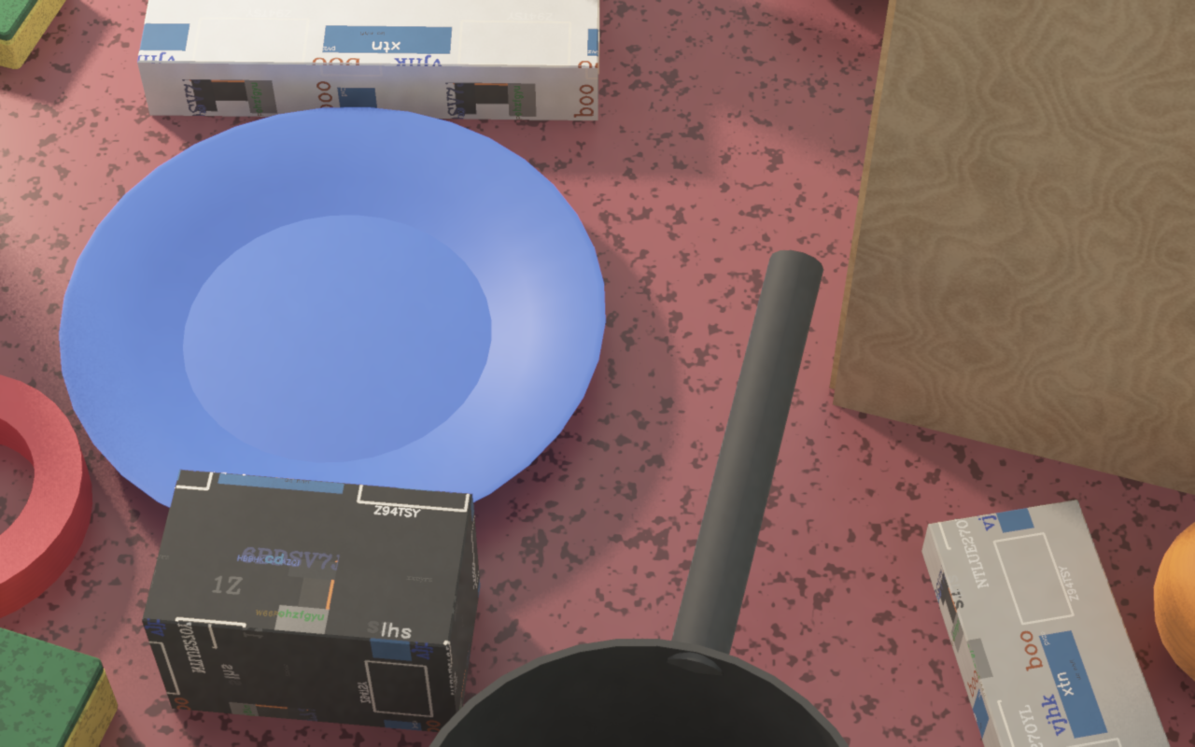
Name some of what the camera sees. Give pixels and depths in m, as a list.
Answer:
- plate [334,308]: 0.986 m

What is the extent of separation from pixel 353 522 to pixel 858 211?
0.770 feet

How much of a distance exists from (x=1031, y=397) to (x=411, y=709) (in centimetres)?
29.0

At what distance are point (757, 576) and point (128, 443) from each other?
0.273 metres

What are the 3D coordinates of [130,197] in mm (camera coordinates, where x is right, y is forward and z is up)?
(-215, 1000, 81)

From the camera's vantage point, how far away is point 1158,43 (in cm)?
73.9

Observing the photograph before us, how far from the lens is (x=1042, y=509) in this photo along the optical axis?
902 mm

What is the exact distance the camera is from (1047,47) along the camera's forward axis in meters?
0.755

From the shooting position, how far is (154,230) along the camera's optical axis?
998 mm

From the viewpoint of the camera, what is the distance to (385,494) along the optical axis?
84.6cm

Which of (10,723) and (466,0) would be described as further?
(466,0)

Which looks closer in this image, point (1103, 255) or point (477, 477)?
point (1103, 255)

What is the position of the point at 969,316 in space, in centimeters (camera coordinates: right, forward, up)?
(15.2, 88.4, 2.3)

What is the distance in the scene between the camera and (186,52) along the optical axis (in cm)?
103.2

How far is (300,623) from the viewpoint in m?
0.813

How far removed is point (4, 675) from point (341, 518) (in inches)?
5.66

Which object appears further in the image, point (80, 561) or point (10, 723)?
point (80, 561)

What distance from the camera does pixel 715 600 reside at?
2.595ft
